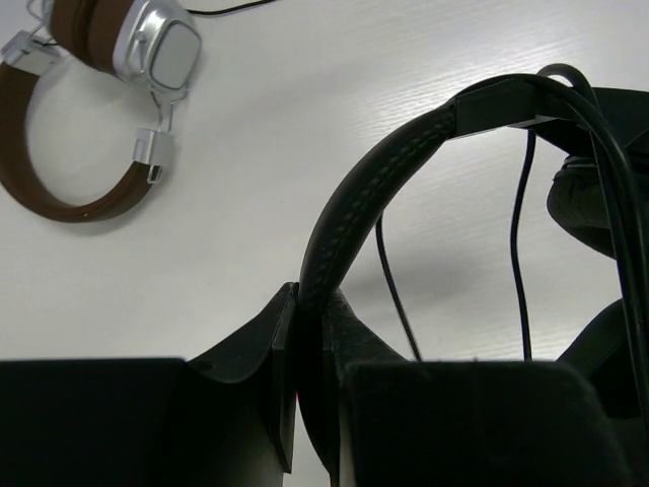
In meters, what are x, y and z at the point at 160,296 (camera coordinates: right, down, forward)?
(-0.143, 0.041, 0.340)

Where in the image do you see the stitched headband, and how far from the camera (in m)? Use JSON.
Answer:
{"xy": [350, 193], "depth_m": 0.113}

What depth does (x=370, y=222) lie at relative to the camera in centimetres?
11.4

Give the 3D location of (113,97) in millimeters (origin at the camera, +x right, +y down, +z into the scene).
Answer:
(-183, -129, 336)

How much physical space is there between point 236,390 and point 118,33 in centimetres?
30.0

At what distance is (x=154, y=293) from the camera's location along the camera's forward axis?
341 millimetres

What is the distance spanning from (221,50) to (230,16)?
0.028 metres

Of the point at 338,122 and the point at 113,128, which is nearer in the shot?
the point at 338,122

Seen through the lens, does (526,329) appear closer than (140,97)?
Yes

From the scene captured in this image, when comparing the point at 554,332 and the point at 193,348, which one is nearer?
the point at 554,332

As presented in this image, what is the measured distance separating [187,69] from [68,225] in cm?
17.3

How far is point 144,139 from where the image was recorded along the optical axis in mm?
293

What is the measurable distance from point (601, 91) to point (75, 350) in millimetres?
410

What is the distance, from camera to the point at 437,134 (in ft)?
0.359

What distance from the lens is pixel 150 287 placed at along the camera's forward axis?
13.42 inches

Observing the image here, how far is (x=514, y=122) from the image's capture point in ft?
0.365

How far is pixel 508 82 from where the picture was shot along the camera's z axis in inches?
4.28

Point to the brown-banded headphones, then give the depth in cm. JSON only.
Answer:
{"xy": [77, 211], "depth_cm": 31.3}

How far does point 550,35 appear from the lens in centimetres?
29.6
